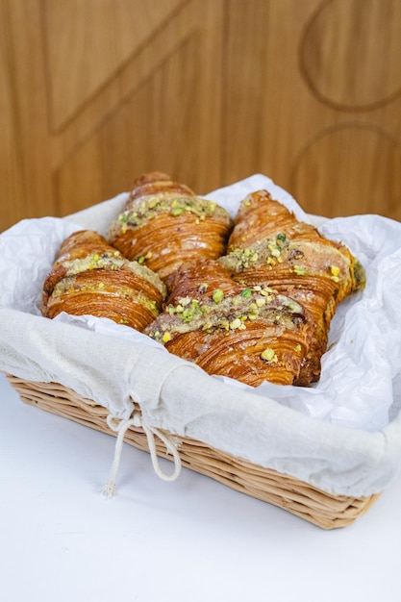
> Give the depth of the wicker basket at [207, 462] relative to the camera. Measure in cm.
73.2 cm, roughly.
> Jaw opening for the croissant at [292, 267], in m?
The croissant at [292, 267]: about 0.094 m.
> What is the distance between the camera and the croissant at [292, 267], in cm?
Close to 89.4 cm.
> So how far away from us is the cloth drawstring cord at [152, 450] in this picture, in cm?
Around 71.0 cm.
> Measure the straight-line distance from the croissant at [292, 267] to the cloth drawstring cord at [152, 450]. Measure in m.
Somewhere around 0.258 m.
